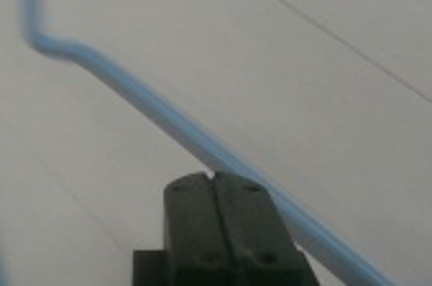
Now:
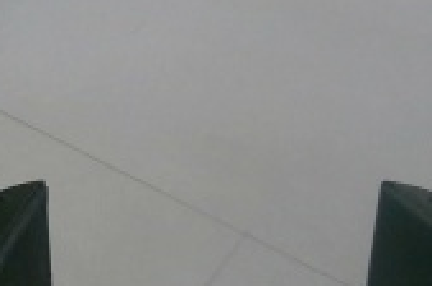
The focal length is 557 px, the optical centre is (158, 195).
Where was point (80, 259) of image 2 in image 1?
[333, 190]
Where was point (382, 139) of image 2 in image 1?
out of view
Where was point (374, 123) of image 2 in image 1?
out of view
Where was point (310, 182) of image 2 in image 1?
out of view
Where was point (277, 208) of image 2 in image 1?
out of view
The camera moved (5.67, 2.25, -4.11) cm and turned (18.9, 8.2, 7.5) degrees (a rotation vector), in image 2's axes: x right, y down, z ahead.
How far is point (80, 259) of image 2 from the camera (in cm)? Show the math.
Match in image 1: (333, 190)
Lens distortion: small
Corrected for the turn = (333, 190) rotated by (-18.9, -8.2, -7.5) degrees = (264, 358)
Disparity in x = 264 - 80 = 184 px
Pixels from centre = 264 - 158 = 106 px
Depth = (focal length * move right - pixels from centre * move ahead) / disparity = (557 * 5.67 - 106 * (-4.11)) / 184 = (3158.19 - (-435.66)) / 184 = 3593.85 / 184 = 19.5 cm
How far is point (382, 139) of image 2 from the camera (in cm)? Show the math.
Match in image 1: out of view, so can't triangulate
Estimated depth ≈ 20.8 cm
